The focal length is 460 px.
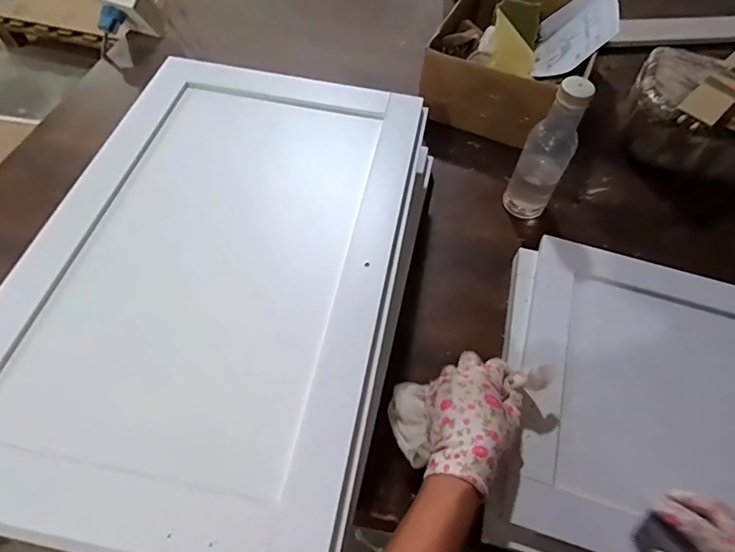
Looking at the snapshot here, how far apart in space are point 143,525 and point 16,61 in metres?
2.375

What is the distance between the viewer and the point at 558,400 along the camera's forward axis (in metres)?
0.486

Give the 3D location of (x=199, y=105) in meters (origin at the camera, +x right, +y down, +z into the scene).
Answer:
(-0.220, -0.225, 0.610)

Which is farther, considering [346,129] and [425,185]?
[425,185]

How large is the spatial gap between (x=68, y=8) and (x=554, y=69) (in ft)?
7.294

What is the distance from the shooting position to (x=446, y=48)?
75.2 centimetres

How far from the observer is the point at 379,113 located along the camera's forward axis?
592mm

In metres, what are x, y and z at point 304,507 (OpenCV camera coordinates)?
(-0.049, 0.183, 0.364)

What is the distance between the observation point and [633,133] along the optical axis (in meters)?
0.704

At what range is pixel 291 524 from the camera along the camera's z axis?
13.94 inches

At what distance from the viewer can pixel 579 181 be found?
2.365 feet

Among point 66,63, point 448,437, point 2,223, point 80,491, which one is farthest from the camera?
point 66,63

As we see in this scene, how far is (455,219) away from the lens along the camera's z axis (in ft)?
2.255

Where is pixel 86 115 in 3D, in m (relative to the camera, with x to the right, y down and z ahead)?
(-0.457, -0.262, 0.762)

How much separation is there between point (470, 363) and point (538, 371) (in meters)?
0.068

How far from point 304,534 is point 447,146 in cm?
61.1

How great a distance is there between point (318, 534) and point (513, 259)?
1.397ft

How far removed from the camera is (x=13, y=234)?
63.2 cm

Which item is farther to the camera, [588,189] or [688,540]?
[588,189]

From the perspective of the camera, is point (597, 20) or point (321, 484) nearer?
point (321, 484)

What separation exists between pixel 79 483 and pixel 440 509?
284mm

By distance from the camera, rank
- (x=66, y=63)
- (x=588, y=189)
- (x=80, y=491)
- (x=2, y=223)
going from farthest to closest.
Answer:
(x=66, y=63) → (x=588, y=189) → (x=2, y=223) → (x=80, y=491)

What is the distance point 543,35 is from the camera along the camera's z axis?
2.864 feet
